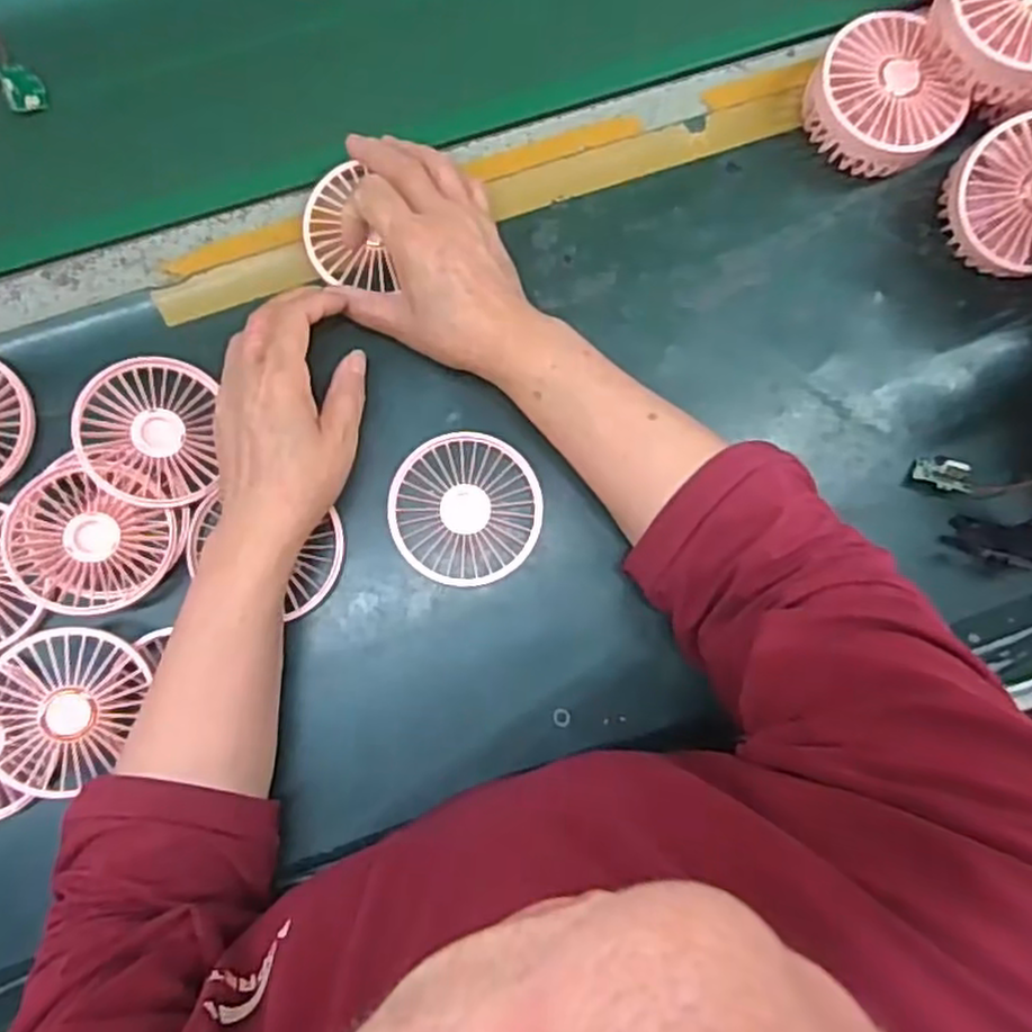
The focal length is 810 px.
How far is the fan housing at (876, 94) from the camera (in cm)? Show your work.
Opposite edges: (810, 140), (946, 50)
Physical span ≈ 9.9 cm
Span in pixels = √((946 - 810)² + (140 - 50)²) = 163 px
Depth = focal length · physical span / span in pixels = 810 · 9.9 / 163 = 49.2 cm
